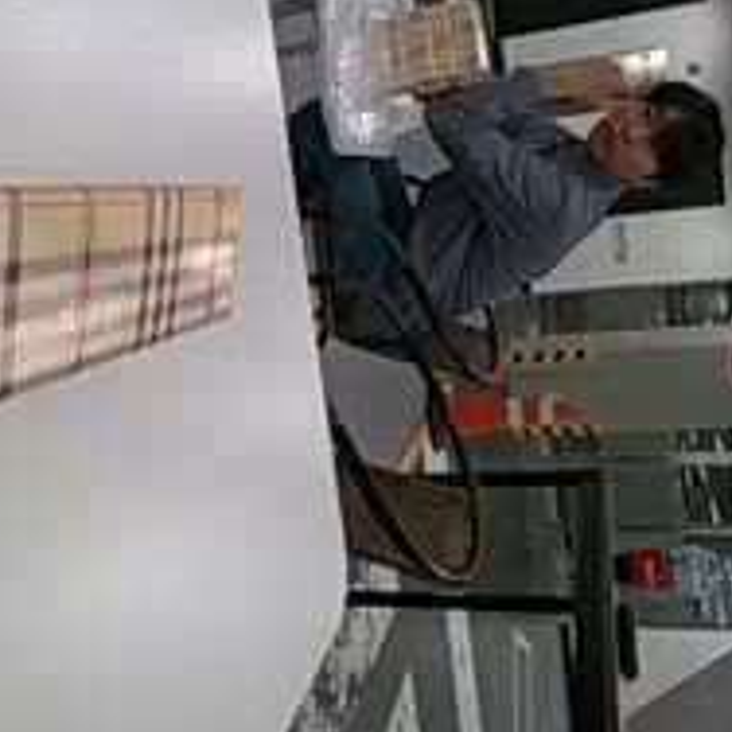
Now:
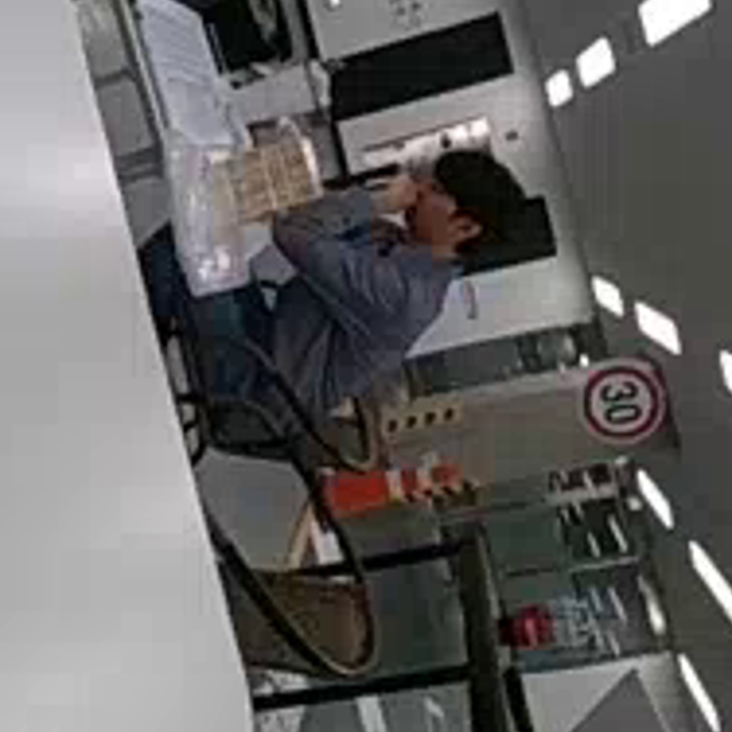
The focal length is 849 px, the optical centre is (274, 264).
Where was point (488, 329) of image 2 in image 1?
[635, 274]
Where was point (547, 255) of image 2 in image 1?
[712, 203]
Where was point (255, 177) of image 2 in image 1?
[415, 40]
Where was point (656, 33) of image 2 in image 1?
out of view
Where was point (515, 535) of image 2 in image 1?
[632, 487]
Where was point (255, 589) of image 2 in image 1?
[363, 478]
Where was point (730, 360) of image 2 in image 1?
out of view
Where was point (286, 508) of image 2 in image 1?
[399, 420]
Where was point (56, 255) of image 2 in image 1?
[184, 14]
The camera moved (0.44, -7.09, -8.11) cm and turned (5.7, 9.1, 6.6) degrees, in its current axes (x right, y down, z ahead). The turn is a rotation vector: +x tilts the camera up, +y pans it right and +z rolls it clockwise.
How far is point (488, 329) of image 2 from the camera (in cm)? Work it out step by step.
In image 1: (635, 274)
Lens distortion: small
Without the rotation = (635, 274) rotated by (-5.7, -9.1, -6.6) degrees = (489, 324)
Shift in y = 324 − 329 = -5 px, too small to triangulate
Depth by eye ≈ 973.3 cm
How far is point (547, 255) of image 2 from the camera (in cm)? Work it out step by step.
In image 1: (712, 203)
Lens distortion: small
Without the rotation = (712, 203) rotated by (-5.7, -9.1, -6.6) degrees = (547, 250)
Shift in y = 250 − 255 = -5 px, too small to triangulate
Depth by eye ≈ 957.6 cm
